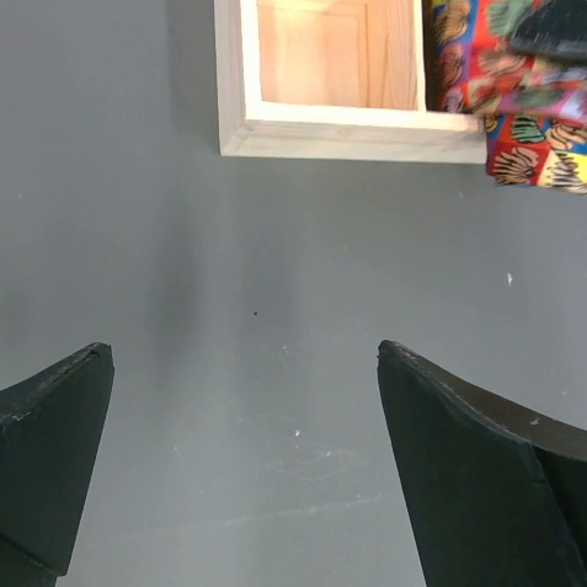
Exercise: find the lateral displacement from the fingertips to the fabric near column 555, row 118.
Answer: About 12cm right.
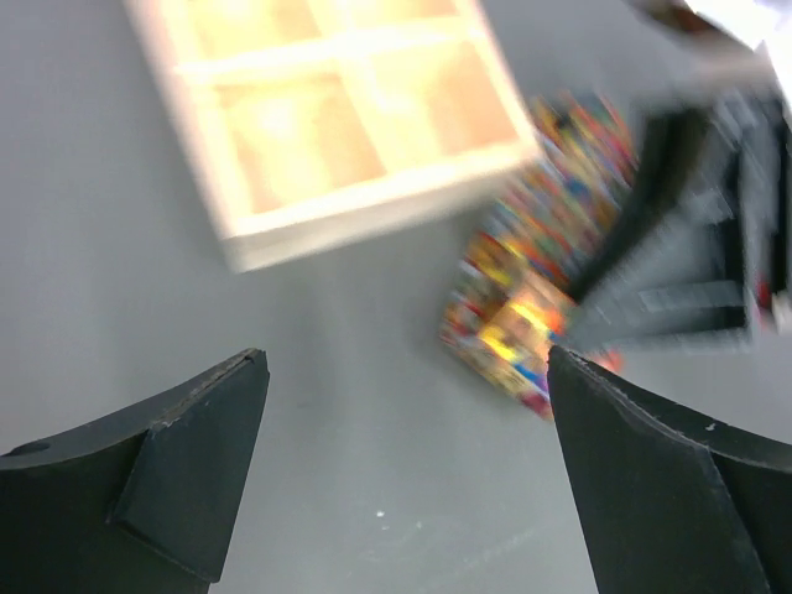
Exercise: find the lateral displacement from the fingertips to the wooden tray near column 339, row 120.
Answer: About 4cm left.
